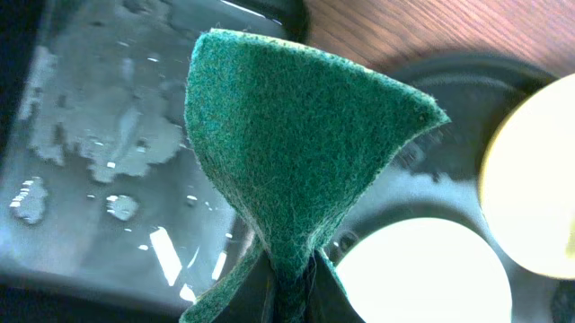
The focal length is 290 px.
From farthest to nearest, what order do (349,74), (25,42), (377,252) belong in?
1. (377,252)
2. (25,42)
3. (349,74)

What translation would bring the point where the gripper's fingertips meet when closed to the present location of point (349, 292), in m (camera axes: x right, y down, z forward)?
(0.054, 0.081, 0.160)

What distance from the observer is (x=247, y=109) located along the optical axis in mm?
75

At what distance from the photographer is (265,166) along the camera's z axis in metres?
0.075

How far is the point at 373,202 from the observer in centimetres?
25.4

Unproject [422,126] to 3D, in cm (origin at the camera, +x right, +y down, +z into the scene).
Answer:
(3.2, -0.9, 7.0)

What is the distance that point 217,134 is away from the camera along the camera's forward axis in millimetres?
79

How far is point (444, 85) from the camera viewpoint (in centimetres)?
25.5

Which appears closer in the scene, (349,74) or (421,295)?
(349,74)

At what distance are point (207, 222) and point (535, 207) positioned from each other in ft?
0.992

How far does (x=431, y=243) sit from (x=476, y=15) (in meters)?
0.212

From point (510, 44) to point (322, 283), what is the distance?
1.033 feet

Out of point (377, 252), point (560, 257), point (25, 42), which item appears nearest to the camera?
point (25, 42)

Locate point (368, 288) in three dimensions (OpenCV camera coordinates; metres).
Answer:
(0.070, 0.113, 0.258)

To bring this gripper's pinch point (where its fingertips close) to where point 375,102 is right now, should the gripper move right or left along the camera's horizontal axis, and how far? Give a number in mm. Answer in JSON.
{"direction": "right", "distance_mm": 22}

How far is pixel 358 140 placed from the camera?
0.072m

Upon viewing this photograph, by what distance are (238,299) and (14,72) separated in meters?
0.236

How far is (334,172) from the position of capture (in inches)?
2.87

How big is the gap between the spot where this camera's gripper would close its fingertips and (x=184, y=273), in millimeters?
169

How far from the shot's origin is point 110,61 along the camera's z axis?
0.212 meters

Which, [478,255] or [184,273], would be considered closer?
[184,273]

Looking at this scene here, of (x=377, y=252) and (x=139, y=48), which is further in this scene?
(x=377, y=252)

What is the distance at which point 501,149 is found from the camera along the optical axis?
266 millimetres

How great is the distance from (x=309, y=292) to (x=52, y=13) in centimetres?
25.7

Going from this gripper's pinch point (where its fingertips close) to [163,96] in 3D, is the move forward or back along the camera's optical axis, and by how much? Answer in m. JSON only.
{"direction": "forward", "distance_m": 0.125}

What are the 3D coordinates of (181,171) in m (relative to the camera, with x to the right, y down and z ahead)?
(-0.084, 0.008, 0.226)

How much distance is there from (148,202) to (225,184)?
6.68 inches
